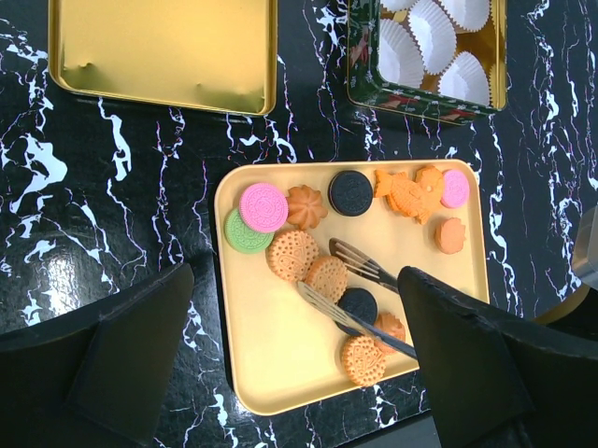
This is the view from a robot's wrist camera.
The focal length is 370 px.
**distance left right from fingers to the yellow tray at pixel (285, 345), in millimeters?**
Should be 12mm left.

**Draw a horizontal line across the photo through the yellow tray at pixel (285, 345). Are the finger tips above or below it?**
In the photo, the finger tips are above the yellow tray at pixel (285, 345).

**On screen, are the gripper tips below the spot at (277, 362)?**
No.

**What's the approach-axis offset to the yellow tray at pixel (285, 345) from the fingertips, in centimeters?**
Around 5.2cm forward.

